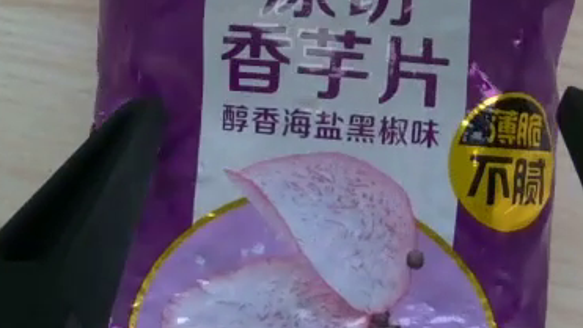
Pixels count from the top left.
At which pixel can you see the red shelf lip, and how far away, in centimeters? Not in the image.
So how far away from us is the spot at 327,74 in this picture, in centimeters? 12.6 cm.
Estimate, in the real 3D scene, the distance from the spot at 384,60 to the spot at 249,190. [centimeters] 4.7 cm.
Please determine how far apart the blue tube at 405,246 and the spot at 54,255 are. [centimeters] Not in this picture.
